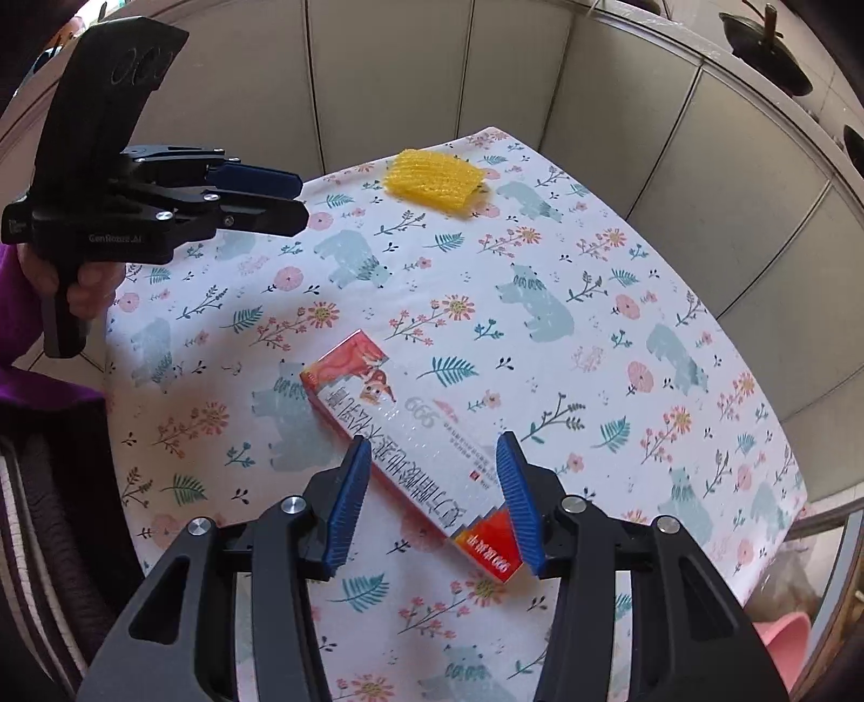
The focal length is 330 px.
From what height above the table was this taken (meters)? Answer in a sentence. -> The lens's height over the table is 0.167 meters.
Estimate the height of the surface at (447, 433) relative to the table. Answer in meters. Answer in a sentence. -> The surface at (447, 433) is 0.023 meters above the table.
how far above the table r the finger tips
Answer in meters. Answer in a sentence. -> To bring its tips level with the table, the hand must descend 0.036 meters.
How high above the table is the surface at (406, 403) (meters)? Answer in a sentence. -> Measured up from the table, the surface at (406, 403) is at 0.023 meters.
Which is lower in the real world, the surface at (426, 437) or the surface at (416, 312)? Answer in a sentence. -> Of the surface at (426, 437) and the surface at (416, 312), the surface at (416, 312) is lower.
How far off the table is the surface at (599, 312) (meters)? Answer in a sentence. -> The surface at (599, 312) is 0.000 meters above the table.
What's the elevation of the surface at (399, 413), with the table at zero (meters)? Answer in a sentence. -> Relative to the table, the height of the surface at (399, 413) is 0.023 meters.
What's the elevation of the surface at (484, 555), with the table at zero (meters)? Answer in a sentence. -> Relative to the table, the height of the surface at (484, 555) is 0.023 meters.
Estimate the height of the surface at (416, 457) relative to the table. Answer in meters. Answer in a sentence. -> The surface at (416, 457) is 0.023 meters above the table.
